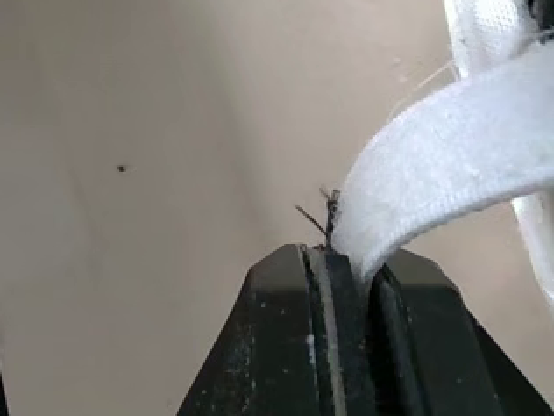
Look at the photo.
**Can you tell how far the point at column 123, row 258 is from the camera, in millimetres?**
Depth: 164 millimetres.

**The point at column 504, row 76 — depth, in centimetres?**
Looks like 7.3 centimetres.

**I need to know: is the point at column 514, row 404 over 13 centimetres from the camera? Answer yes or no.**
no

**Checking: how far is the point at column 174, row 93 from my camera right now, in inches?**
6.9 inches or so.

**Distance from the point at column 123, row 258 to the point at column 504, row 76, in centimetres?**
It comes to 11.2 centimetres.

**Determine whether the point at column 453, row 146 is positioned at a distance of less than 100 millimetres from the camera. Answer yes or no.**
yes

